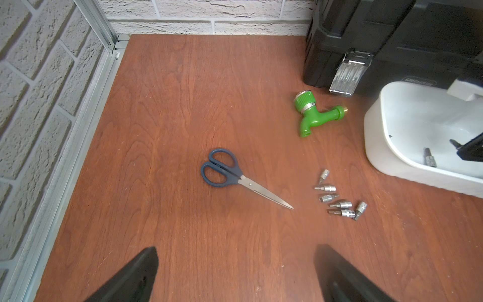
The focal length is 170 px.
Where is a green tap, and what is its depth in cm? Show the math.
Pixel: (313, 115)
Edge pixels: (307, 90), (324, 123)
Apparent span = √((324 - 307)² + (123 - 90)²) = 37 px
Actual span ≈ 7.0 cm
Distance = focal length × actual span / apparent span = 170 × 7.0 / 37 = 32.2 cm
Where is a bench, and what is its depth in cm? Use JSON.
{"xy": [183, 104], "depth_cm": 36.4}
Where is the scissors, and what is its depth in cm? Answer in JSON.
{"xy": [235, 177], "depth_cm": 29.2}
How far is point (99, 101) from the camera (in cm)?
39.1
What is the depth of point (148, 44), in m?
0.441
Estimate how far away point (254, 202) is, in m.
0.284
